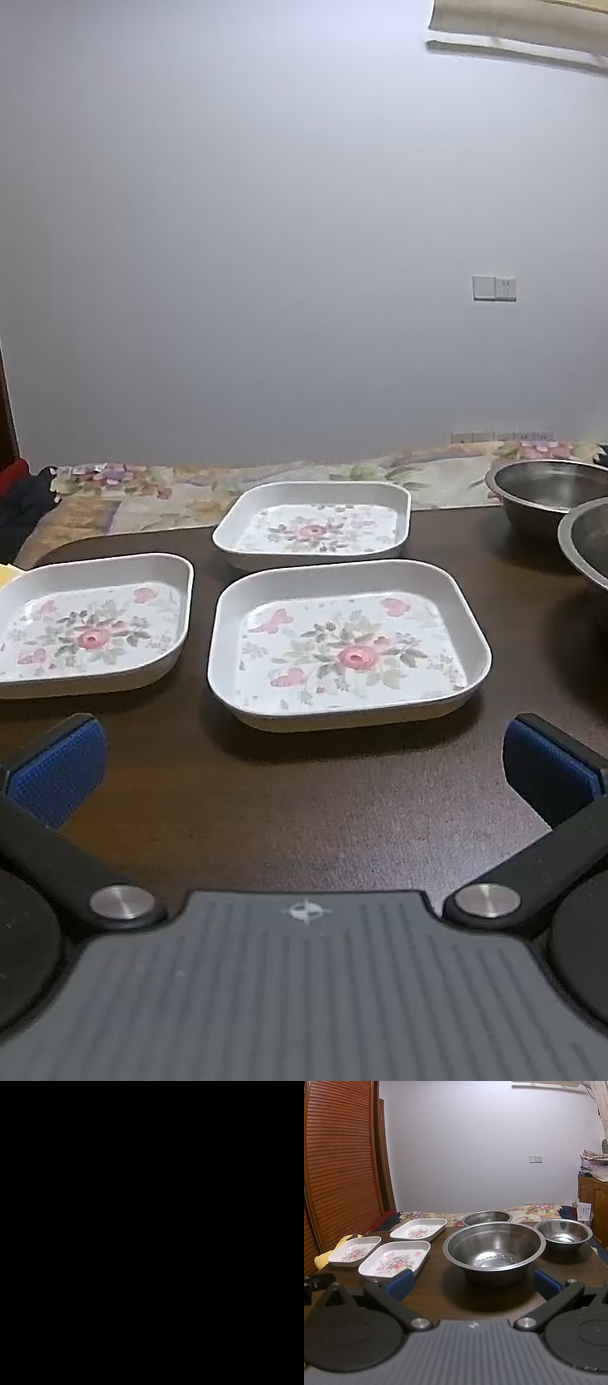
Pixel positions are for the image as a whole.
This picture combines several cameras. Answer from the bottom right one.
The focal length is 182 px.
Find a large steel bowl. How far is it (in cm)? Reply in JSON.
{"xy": [494, 1249], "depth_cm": 37.9}
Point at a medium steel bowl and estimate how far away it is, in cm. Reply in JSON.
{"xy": [563, 1234], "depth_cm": 39.4}
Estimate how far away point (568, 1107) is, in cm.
174.7
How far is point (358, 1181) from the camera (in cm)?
108.5
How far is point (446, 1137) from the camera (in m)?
2.12
